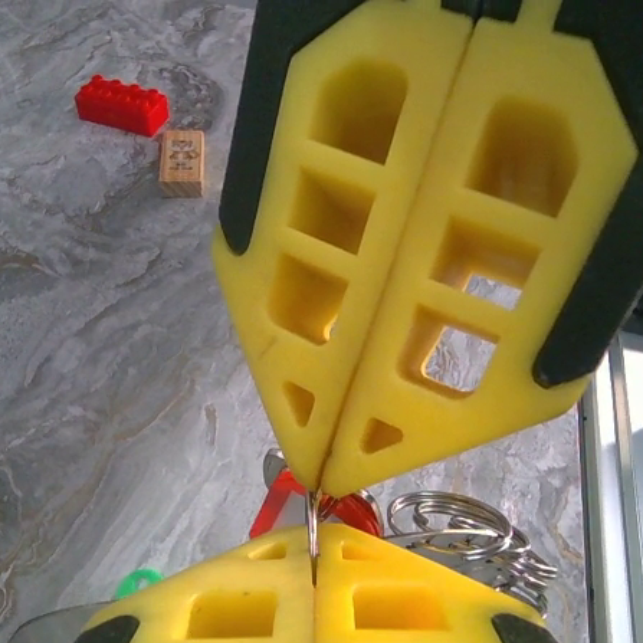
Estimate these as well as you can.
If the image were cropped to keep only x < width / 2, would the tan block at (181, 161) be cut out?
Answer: No
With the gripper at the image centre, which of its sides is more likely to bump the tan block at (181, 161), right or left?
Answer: Left
